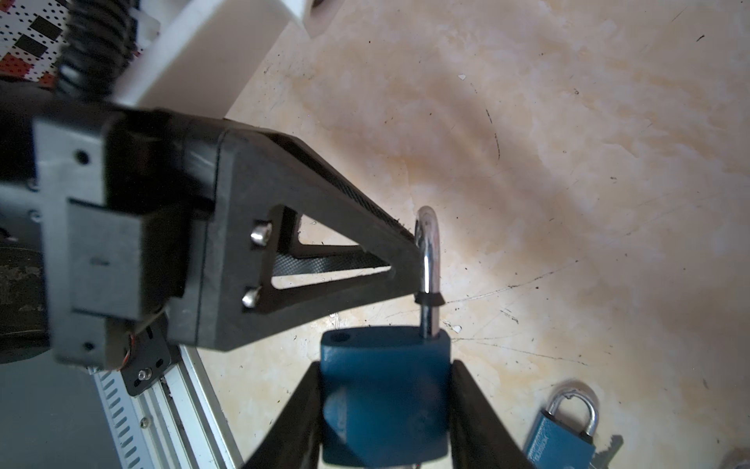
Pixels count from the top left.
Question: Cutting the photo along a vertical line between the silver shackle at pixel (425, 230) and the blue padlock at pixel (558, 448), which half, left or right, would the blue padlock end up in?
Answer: right

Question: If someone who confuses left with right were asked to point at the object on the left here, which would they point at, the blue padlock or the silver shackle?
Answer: the blue padlock

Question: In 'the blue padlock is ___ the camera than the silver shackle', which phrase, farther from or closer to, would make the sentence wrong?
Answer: closer to

